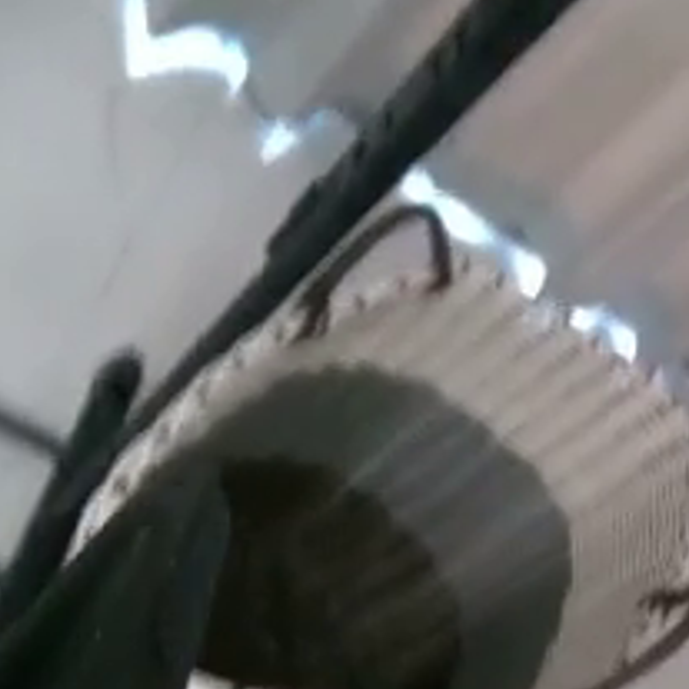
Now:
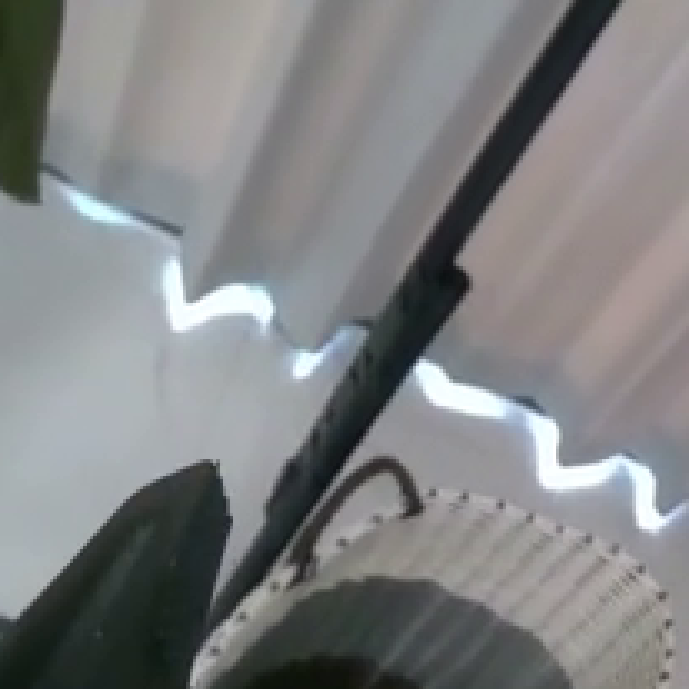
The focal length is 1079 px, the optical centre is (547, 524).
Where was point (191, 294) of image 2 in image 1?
[155, 30]
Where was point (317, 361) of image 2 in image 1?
[288, 146]
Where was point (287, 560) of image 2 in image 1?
[296, 304]
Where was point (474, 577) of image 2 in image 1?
[483, 385]
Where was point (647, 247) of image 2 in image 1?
[685, 70]
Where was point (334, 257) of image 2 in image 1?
[330, 18]
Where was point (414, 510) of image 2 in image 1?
[441, 284]
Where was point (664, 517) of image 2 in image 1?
hidden
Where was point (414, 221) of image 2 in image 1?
out of view
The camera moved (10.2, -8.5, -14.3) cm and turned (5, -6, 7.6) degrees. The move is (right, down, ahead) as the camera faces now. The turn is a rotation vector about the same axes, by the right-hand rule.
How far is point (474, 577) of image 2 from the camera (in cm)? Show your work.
Match in image 1: (483, 385)
Lens distortion: small
Corrected for the turn = (483, 385) rotated by (-5, 6, -7.6) degrees = (584, 482)
Parallax in x = 584 - 474 = 110 px
Pixels from centre = 584 - 547 = 37 px
Depth = (focal length · move right - pixels from centre · move ahead) / parallax = (1079 · 10.2 - 37 · (-14.3)) / 110 = (11005.8 - (-529.1)) / 110 = 11534.9 / 110 = 104.9 cm
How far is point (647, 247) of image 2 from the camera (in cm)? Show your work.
Match in image 1: (685, 70)
Lens distortion: small
Corrected for the turn = (685, 70) rotated by (-5, 6, -7.6) degrees = (740, 150)
Parallax in y = 150 - 247 = -97 px
Pixels from centre = 150 - 524 = -374 px
Depth = (focal length · move down - pixels from centre · move ahead) / parallax = (1079 · (-8.5) - (-374) · (-14.3)) / (-97) = (-9171.5 - 5348.2) / (-97) = -14519.7 / (-97) = 149.7 cm
